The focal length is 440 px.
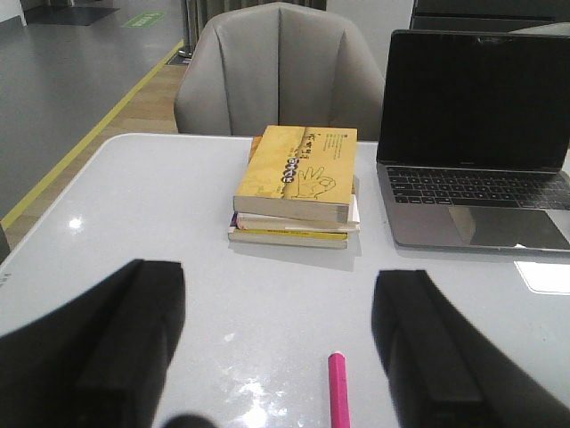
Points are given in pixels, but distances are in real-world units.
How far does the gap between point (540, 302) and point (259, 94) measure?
2.412 ft

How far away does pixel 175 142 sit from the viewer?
2.577 ft

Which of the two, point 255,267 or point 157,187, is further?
point 157,187

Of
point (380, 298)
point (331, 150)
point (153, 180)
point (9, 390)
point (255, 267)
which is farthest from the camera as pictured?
point (153, 180)

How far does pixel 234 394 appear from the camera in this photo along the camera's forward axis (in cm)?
39.1

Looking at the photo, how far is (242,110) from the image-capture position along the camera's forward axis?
1.030m

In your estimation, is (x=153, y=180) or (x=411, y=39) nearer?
(x=411, y=39)

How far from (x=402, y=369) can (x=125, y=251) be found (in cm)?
51.0

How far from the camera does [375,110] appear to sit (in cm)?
94.7

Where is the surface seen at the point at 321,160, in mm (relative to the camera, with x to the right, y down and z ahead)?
(49, -46, 604)

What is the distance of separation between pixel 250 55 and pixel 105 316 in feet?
3.207

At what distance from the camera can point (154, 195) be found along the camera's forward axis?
0.645 m

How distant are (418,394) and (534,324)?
0.464m

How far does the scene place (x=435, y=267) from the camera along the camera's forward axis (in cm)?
53.0

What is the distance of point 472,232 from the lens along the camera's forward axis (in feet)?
1.880

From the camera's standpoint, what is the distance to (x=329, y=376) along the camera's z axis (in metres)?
0.396

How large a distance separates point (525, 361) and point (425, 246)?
0.170 m

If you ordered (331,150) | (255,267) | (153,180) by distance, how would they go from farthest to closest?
(153,180) → (331,150) → (255,267)

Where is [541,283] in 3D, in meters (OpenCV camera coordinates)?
(0.297, 0.104, 0.511)

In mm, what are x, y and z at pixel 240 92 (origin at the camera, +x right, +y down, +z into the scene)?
(-104, -236, 1016)

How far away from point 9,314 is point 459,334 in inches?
19.84

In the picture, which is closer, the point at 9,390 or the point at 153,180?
the point at 9,390

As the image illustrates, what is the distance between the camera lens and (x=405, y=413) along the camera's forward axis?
0.082 meters
